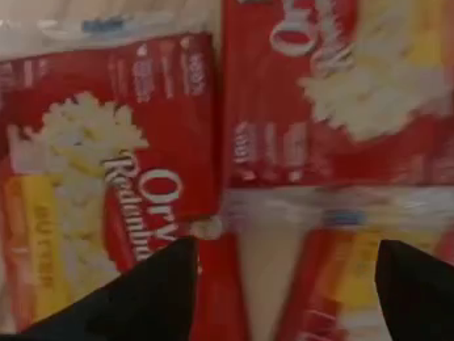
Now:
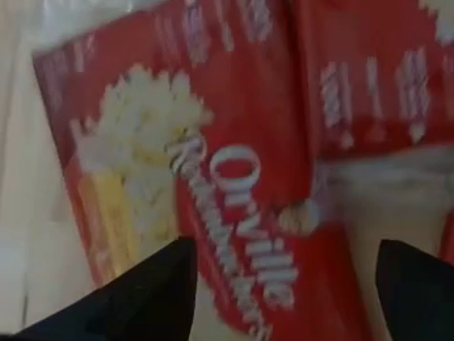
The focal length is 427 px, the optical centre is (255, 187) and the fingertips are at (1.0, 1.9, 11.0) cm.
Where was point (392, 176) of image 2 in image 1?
[276, 203]
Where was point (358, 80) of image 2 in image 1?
[260, 136]
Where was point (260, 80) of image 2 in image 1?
[190, 124]
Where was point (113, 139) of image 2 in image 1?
[52, 148]
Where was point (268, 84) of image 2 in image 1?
[195, 128]
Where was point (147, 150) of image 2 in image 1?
[84, 162]
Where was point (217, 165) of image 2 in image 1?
[145, 182]
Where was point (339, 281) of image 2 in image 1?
[230, 277]
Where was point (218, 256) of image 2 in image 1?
[136, 254]
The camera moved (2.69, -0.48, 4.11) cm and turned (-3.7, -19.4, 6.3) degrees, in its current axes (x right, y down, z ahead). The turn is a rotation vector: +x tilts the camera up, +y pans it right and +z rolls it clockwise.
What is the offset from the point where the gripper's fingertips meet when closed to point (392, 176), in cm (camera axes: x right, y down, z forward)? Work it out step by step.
In image 1: (276, 203)
Lens distortion: small
With the camera's turn undone = (276, 203) rotated by (3.7, 19.4, -6.3) degrees = (429, 164)
Shift in x = 429 - 392 = 37 px
Pixels from centre = 429 - 255 = 174 px
Depth = (focal length × move right - pixels from centre × move ahead) / shift = (427 × 2.69 - 174 × 4.11) / 37 = (1148.63 - 715.14) / 37 = 433.49 / 37 = 11.7 cm
Right of the camera = (x - centre x) × depth / focal length = (392 - 255) × 11.7 / 427 = 3.8 cm
Down from the camera = (y - centre y) × depth / focal length = (176 - 187) × 11.7 / 427 = -0.3 cm
From the fingertips = (right, down, depth) - fingertips = (3.8, -0.3, 11.7) - (1.0, 1.9, 11.0) = (2.8, -2.2, 0.7) cm
Is that point where the fingertips would close? no
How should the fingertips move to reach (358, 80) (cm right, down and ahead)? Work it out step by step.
In image 1: (260, 136)
Lens distortion: small
With the camera's turn undone = (260, 136) rotated by (3.7, 19.4, -6.3) degrees = (404, 95)
Shift in x = 404 - 358 = 46 px
Pixels from centre = 404 - 255 = 149 px
Depth = (focal length × move right - pixels from centre × move ahead) / shift = (427 × 2.69 - 149 × 4.11) / 46 = (1148.63 - 612.39) / 46 = 536.24 / 46 = 11.7 cm
Right of the camera = (x - centre x) × depth / focal length = (358 - 255) × 11.7 / 427 = 2.8 cm
Down from the camera = (y - centre y) × depth / focal length = (80 - 187) × 11.7 / 427 = -2.9 cm
From the fingertips = (right, down, depth) - fingertips = (2.8, -2.9, 11.7) - (1.0, 1.9, 11.0) = (1.8, -4.8, 0.7) cm
Is that point where the fingertips would close? no
